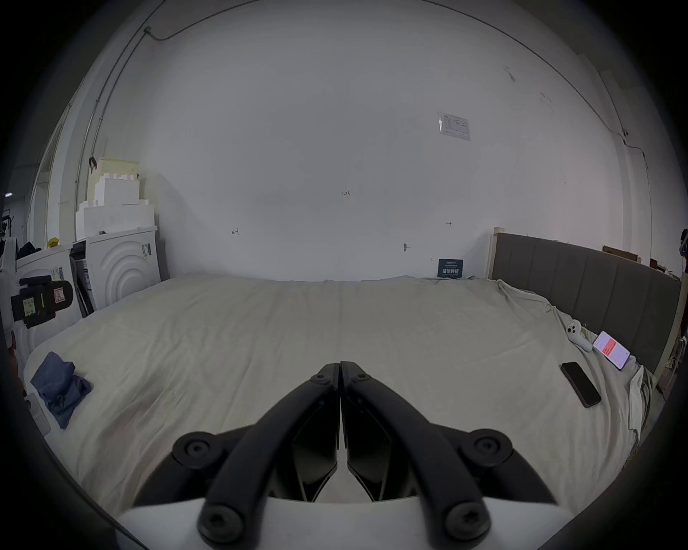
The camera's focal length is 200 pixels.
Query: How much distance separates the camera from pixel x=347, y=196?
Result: Around 103.3 centimeters.
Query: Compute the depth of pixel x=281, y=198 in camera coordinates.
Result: The camera is 102.4 centimeters from pixel x=281, y=198.
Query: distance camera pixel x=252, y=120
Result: Close to 89.1 centimeters.
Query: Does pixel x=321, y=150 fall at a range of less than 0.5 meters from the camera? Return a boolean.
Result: false
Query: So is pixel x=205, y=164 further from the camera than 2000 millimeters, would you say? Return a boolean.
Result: false
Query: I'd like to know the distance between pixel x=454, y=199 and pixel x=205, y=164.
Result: ~153.3 centimeters
